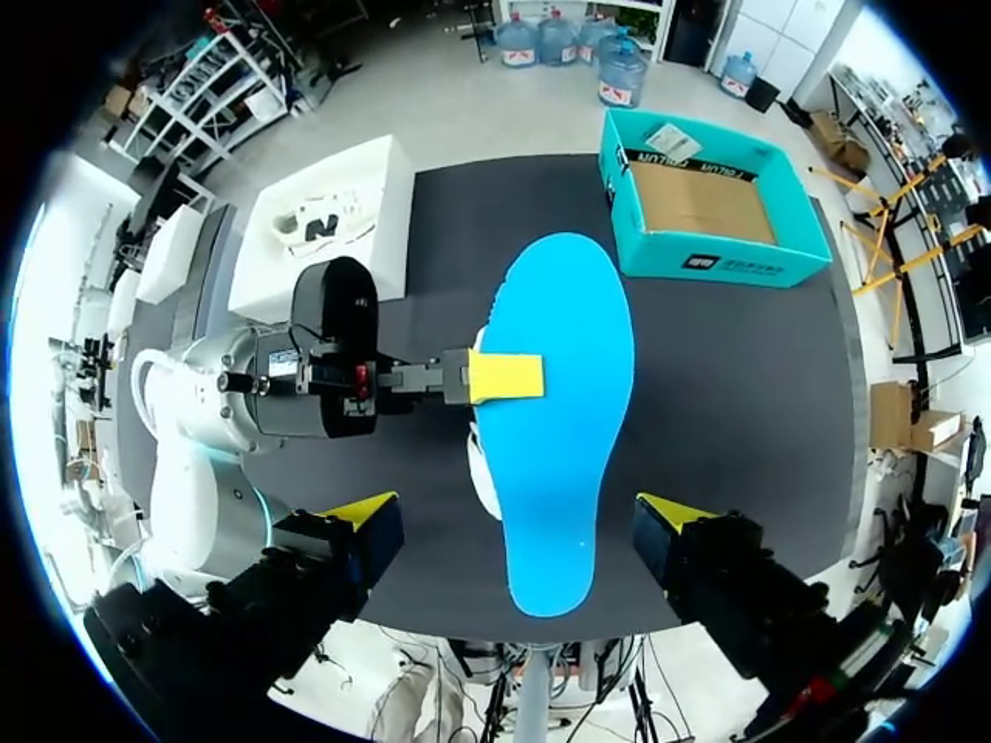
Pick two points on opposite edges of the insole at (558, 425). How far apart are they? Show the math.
Actual size ≈ 7.8 cm
Edges: (478, 420), (618, 429)
Apparent size = √((618 − 478)² + (429 − 420)²) = 140 px
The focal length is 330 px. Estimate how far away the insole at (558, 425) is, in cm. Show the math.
Depth = focal length × actual size / apparent size = 330 × 7.8 / 140 = 18.4 cm
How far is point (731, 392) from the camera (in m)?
0.496
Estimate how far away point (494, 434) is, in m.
0.175
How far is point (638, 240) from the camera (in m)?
0.406
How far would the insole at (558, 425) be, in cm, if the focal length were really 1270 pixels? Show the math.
Depth = focal length × actual size / apparent size = 1270 × 7.8 / 140 = 70.8 cm
